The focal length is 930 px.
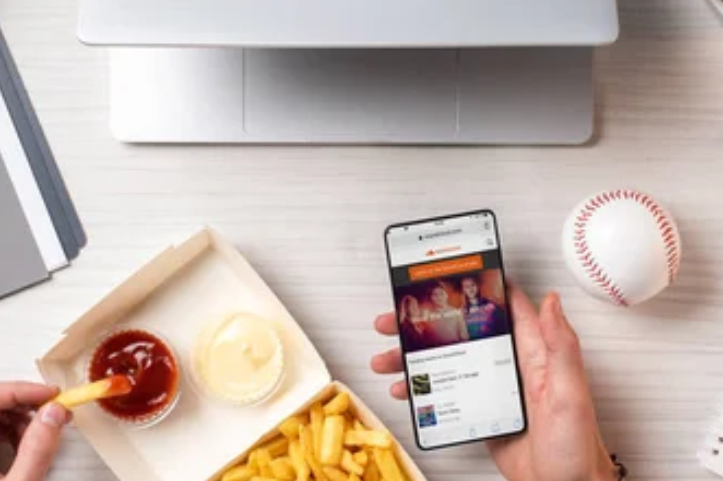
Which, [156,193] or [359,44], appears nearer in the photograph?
[359,44]

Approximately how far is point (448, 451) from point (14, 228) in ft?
1.45

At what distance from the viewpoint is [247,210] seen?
85cm

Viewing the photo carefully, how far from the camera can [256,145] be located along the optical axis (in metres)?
0.84

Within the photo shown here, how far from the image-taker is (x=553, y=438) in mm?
788

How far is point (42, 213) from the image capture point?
0.84 m

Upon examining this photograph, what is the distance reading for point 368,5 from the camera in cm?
67

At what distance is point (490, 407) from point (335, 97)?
0.30 metres

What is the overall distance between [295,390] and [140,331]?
0.15 m

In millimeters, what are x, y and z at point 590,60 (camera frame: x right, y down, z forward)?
(207, -163, 826)

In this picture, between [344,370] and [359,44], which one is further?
[344,370]

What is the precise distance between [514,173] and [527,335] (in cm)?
15

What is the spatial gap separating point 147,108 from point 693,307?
20.6 inches

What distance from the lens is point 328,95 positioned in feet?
2.73

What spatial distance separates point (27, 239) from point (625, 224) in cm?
53

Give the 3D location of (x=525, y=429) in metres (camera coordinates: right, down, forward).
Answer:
(0.14, 0.16, 0.81)

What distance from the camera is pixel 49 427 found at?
30.2 inches

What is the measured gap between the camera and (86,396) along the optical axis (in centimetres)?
77

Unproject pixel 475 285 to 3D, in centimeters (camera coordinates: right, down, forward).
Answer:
(10, 4, 81)

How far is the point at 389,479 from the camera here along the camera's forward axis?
0.79 metres
